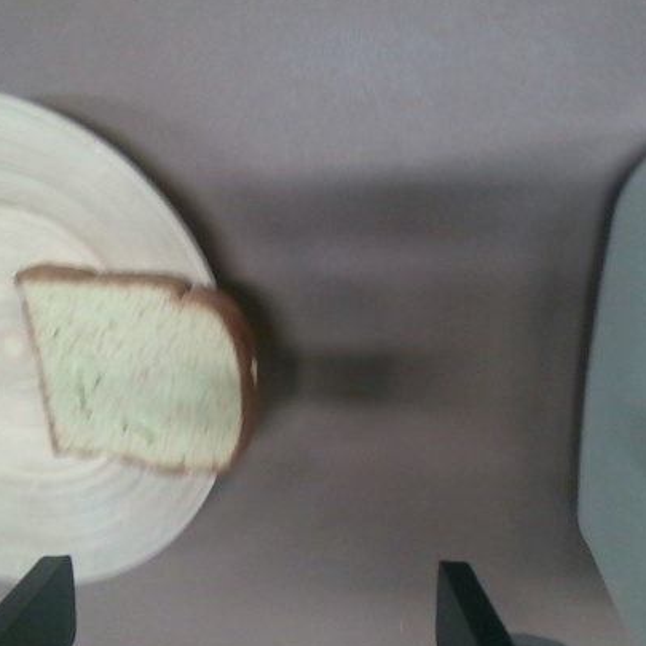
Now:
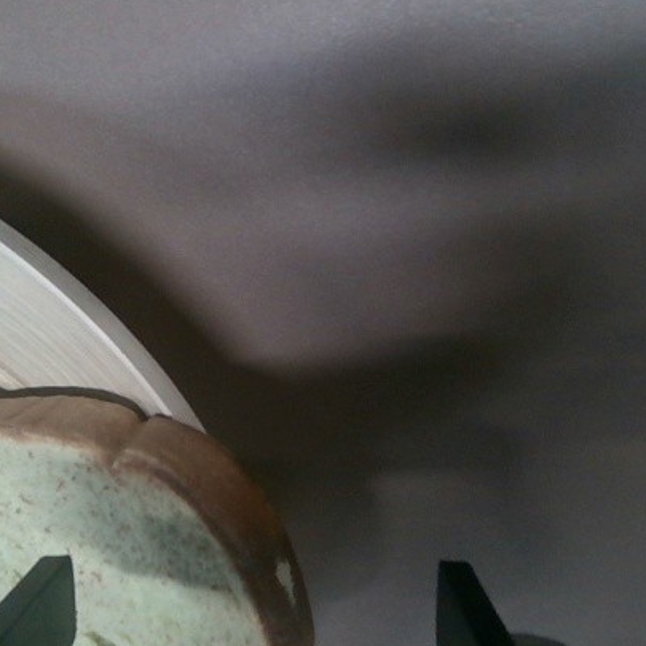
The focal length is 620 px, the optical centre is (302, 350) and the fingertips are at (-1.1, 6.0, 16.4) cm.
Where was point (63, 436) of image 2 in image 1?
[155, 283]
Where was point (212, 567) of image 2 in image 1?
[221, 358]
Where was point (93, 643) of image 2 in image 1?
[123, 427]
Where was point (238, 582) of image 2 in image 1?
[234, 364]
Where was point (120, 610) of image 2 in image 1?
[152, 396]
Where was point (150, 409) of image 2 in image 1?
[196, 284]
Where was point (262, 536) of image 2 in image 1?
[247, 351]
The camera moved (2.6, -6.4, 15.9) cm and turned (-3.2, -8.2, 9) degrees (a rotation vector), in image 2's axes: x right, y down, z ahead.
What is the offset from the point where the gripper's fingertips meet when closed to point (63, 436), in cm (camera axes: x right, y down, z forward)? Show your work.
Same point in image 1: (155, 283)
Lens distortion: small
Corrected for the turn = (155, 283) rotated by (3.2, 8.2, -9) degrees = (234, 266)
Disparity in x = 234 - 63 = 171 px
Pixels from centre = 234 - 302 = -68 px
Depth = (focal length * move right - pixels from centre * move ahead) / disparity = (620 * 2.6 - (-68) * 15.9) / 171 = (1612 - (-1081.2)) / 171 = 2693.2 / 171 = 15.7 cm
Right of the camera = (x - centre x) * depth / focal length = (63 - 302) * 15.7 / 620 = -6.1 cm
Down from the camera = (y - centre y) * depth / focal length = (436 - 350) * 15.7 / 620 = 2.2 cm
From the fingertips = (right, down, depth) - fingertips = (-6.1, 2.2, 15.7) - (-1.1, 6.0, 16.4) = (-5.0, -3.8, -0.7) cm
Is that point where the fingertips would close? no
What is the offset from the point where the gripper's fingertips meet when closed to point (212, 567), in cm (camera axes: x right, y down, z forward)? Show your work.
Same point in image 1: (221, 358)
Lens distortion: small
Corrected for the turn = (221, 358) rotated by (3.2, 8.2, -9) degrees = (309, 329)
Disparity in y = 329 - 567 = -238 px
Pixels from centre = 329 - 350 = -21 px
Depth = (focal length * move down - pixels from centre * move ahead) / disparity = (620 * (-6.4) - (-21) * 15.9) / (-238) = (-3968 - (-333.9)) / (-238) = -3634.1 / (-238) = 15.3 cm
Right of the camera = (x - centre x) * depth / focal length = (212 - 302) * 15.3 / 620 = -2.2 cm
Down from the camera = (y - centre y) * depth / focal length = (567 - 350) * 15.3 / 620 = 5.4 cm
From the fingertips = (right, down, depth) - fingertips = (-2.2, 5.4, 15.3) - (-1.1, 6.0, 16.4) = (-1.1, -0.6, -1.1) cm
Is that point where the fingertips would close? yes
